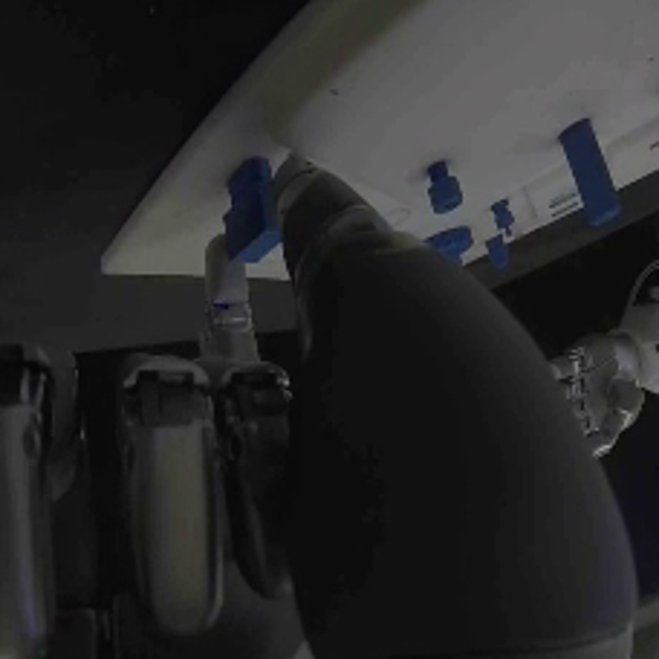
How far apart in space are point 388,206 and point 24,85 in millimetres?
176

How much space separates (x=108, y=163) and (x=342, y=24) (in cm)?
8.6

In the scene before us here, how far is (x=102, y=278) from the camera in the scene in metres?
0.185

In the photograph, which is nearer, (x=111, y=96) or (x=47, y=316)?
(x=111, y=96)

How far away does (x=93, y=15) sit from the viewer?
0.069 meters

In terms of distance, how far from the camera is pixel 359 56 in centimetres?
8.4

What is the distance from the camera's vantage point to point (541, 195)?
25.2 cm

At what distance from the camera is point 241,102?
0.345 feet

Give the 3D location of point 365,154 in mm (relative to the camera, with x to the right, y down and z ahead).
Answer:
(12, -47, 125)

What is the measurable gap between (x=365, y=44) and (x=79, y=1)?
67 mm

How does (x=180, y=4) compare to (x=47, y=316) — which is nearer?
(x=180, y=4)

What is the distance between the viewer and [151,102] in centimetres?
10.0

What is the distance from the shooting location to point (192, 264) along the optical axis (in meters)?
0.197

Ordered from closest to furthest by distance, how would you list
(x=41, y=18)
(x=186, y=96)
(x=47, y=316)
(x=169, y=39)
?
1. (x=41, y=18)
2. (x=169, y=39)
3. (x=186, y=96)
4. (x=47, y=316)

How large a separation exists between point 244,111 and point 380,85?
4.1cm

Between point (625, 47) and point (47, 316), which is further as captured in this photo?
point (47, 316)

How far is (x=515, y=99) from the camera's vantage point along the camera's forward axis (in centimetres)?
11.7

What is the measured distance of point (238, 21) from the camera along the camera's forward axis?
0.087m

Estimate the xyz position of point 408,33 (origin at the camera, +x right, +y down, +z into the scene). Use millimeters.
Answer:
(19, -56, 80)

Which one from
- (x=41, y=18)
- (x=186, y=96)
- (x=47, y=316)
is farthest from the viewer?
(x=47, y=316)

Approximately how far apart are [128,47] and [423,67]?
0.253 ft

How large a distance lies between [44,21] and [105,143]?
4.4 centimetres

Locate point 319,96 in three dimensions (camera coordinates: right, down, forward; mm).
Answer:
(-2, -47, 92)
